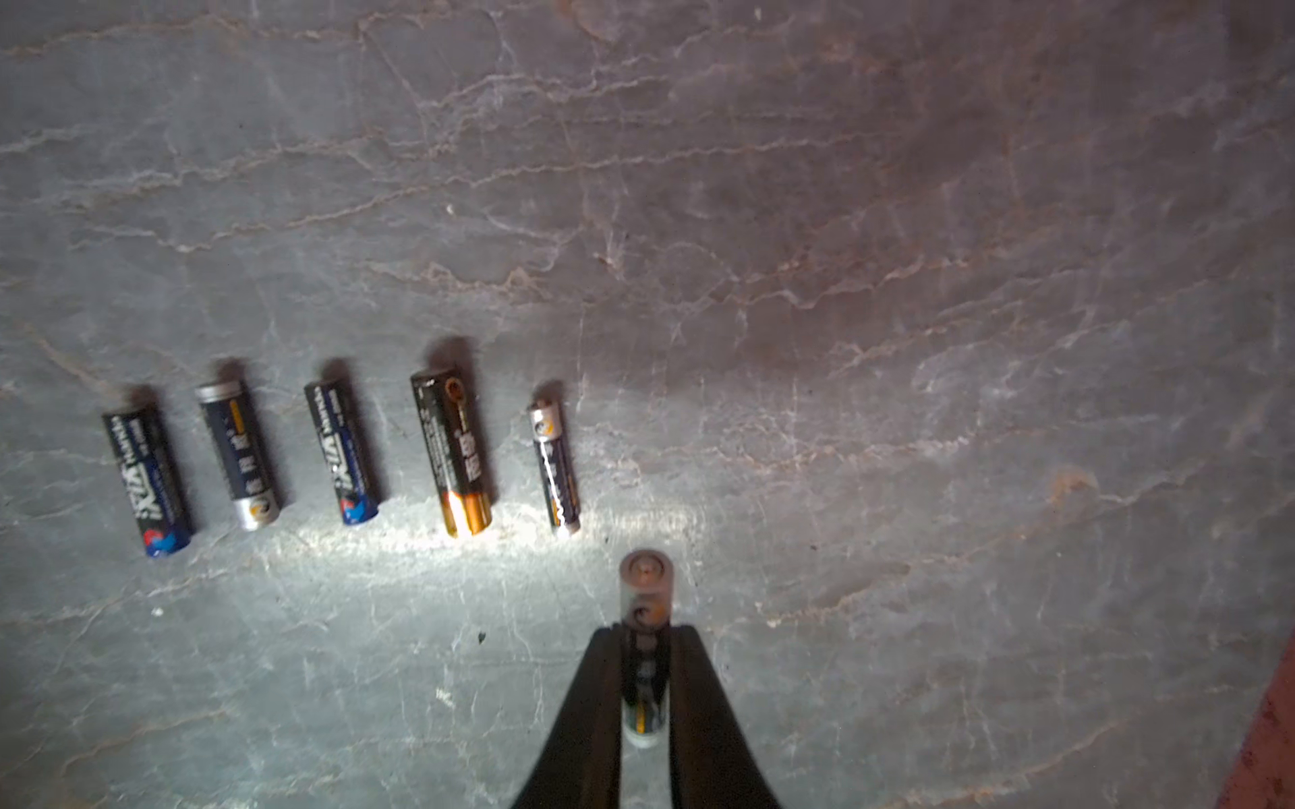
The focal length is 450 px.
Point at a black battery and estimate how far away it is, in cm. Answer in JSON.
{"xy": [137, 436], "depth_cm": 13.0}
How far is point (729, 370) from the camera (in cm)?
15.2
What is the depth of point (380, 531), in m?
0.152
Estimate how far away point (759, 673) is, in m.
0.184
